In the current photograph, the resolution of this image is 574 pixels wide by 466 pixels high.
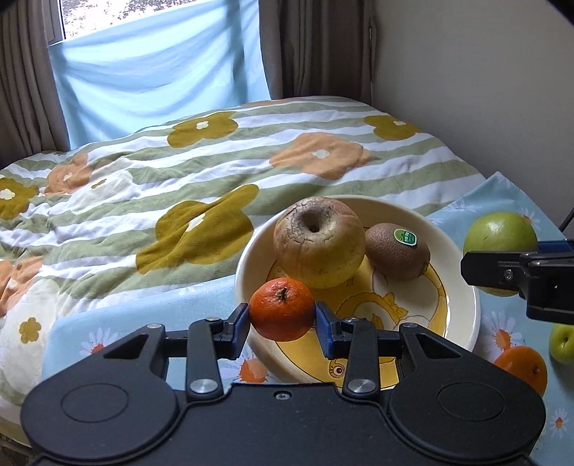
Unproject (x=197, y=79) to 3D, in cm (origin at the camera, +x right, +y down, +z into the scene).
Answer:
(-44.0, -88.0, 113.7)

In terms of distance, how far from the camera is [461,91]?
0.711m

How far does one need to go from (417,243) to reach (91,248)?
0.681m

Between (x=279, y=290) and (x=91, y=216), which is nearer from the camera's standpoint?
(x=279, y=290)

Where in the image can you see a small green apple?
(563,342)

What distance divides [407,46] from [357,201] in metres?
1.139

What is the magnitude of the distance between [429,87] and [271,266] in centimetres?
112.4

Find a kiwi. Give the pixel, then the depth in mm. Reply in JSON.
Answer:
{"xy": [396, 251], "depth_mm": 208}

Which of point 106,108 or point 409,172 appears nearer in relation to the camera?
point 409,172

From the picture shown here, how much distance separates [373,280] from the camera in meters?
0.227

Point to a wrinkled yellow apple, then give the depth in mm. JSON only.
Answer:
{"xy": [318, 242], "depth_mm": 185}

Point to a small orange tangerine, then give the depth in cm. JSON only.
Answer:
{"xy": [282, 308], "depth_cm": 13.7}

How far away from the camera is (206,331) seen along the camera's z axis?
95 mm

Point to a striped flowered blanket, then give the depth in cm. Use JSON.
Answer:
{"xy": [179, 186], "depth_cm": 68.0}

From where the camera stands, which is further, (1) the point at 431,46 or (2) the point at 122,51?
(2) the point at 122,51

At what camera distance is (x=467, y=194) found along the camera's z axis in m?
0.353

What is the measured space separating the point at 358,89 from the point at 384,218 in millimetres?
1319

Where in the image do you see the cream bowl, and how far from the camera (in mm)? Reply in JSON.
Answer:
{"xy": [462, 322], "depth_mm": 173}

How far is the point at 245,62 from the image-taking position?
3.824 feet

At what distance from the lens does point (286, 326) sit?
0.136 metres

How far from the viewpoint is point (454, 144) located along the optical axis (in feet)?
2.825

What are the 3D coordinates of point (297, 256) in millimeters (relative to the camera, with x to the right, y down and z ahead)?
(11, 6, 188)

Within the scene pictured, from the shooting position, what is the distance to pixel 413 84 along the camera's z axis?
36.57 inches
